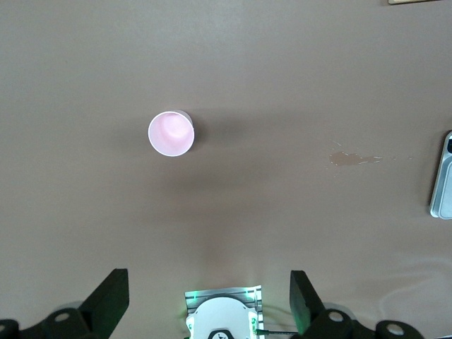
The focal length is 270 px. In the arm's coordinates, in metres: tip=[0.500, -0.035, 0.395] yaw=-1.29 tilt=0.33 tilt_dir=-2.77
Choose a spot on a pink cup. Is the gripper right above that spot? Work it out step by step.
Pink cup: pixel (170, 132)
Where the gripper would land: (215, 121)
Gap right in the image ~ -0.088 m
Gap up in the image ~ -0.016 m
Image right, in the arm's axes = (cos(yaw), sin(yaw)) = (cos(-1.29), sin(-1.29)) = (0.277, -0.961)
Image up, in the arm's axes = (-sin(yaw), cos(yaw)) = (0.961, 0.277)
Move = gap right * image right + gap up * image up = -0.088 * (0.277, -0.961) + (-0.016) * (0.961, 0.277) = (-0.040, 0.080) m
Goal = tip + move = (0.500, -0.035) + (-0.040, 0.080) = (0.460, 0.045) m
Distance to move = sqrt((-0.040)**2 + 0.080**2) = 0.089 m
Lined up (within 0.02 m)? 0.089 >= 0.02, so no
